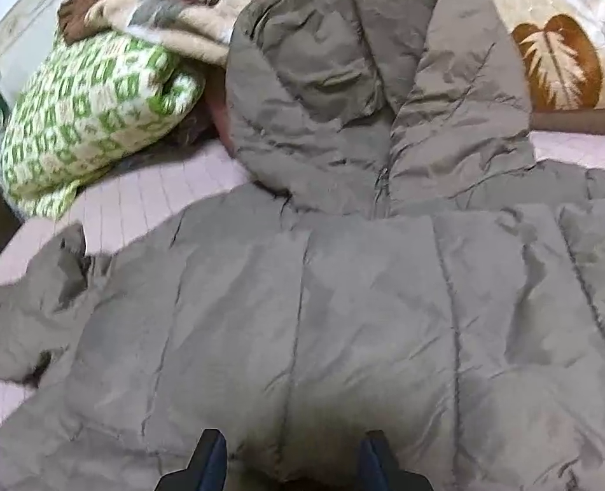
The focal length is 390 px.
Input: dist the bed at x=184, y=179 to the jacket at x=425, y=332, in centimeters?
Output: 45 cm.
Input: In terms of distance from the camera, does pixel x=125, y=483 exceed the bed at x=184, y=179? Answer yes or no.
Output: No.
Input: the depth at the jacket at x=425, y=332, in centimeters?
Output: 16 cm.
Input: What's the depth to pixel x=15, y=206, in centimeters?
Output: 89 cm.
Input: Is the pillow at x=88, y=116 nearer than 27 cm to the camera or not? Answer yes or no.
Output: No.
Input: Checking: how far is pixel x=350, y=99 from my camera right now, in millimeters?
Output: 384 mm.
